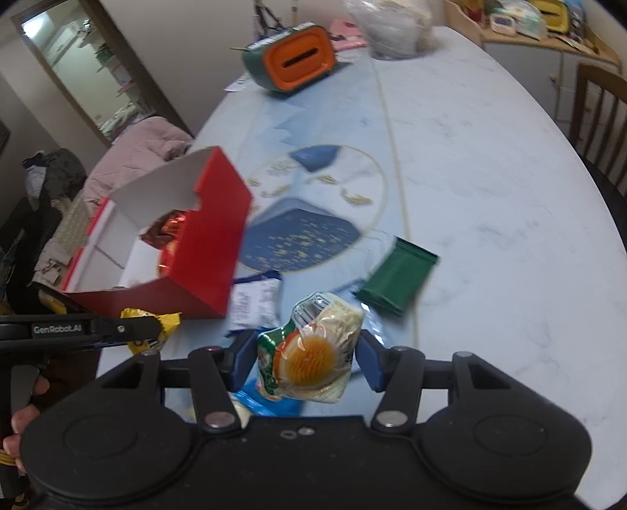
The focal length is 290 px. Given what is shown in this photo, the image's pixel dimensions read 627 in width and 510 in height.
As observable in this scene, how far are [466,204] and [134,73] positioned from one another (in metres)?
2.99

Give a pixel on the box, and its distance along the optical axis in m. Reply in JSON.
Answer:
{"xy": [204, 251], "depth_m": 0.314}

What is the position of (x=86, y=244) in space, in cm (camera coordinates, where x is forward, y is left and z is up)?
(39.2, 37.8, 3.9)

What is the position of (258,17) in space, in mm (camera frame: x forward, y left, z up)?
(672, 158, 798)

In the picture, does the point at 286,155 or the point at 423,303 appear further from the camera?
the point at 286,155

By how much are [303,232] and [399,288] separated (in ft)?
0.50

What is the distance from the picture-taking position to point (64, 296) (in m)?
1.29

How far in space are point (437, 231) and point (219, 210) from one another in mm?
261

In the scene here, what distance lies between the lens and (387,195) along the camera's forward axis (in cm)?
35.2

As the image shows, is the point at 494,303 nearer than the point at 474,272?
Yes

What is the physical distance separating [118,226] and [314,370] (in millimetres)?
512

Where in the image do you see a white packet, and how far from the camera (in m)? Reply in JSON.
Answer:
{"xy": [255, 302], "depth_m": 0.315}

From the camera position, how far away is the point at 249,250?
38.3cm

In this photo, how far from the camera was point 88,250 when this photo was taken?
1.292 ft

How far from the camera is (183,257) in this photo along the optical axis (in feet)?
0.92

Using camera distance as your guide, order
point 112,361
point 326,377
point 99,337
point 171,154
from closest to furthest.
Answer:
point 326,377 < point 99,337 < point 112,361 < point 171,154

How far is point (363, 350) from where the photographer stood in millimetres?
115

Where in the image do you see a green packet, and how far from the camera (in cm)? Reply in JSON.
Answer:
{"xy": [396, 274], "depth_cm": 27.4}

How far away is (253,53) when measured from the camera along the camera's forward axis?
0.52 metres

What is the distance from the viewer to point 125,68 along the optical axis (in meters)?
1.94
